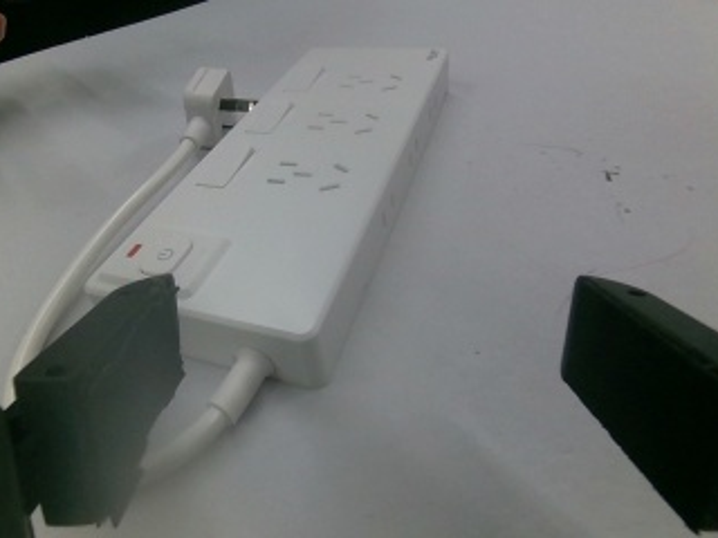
Input: What's the depth of the point at [279, 348] in this frame? Round it.
Output: About 6 in.
Input: Give me the range from the camera to the point at [672, 362]. Round it.
Output: About 3 in.
Input: Is the separation between the point at [357, 505] and the camera under 3 in?
Output: No.
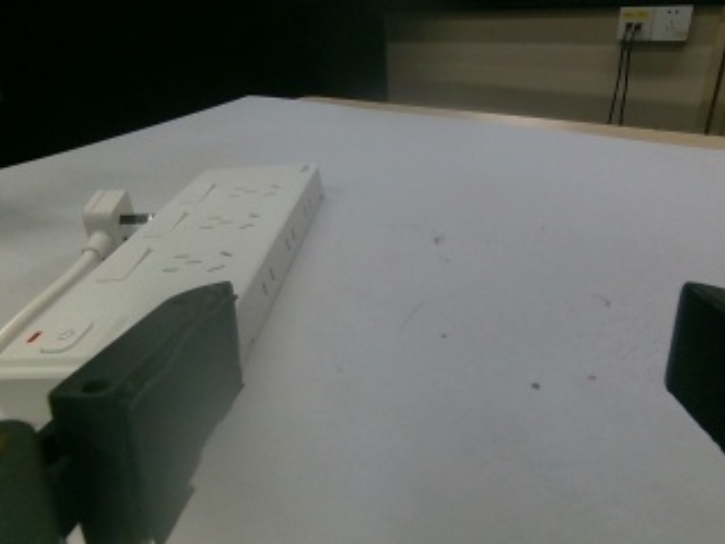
Input: What's the depth of the point at [288, 406] in this frame? Round it.
Output: About 8 in.
Input: Give me the range from the camera to the point at [216, 388]. Round it.
Output: About 3 in.
Input: Is the separation between the point at [141, 28] and the camera under 70 in?
Output: Yes.
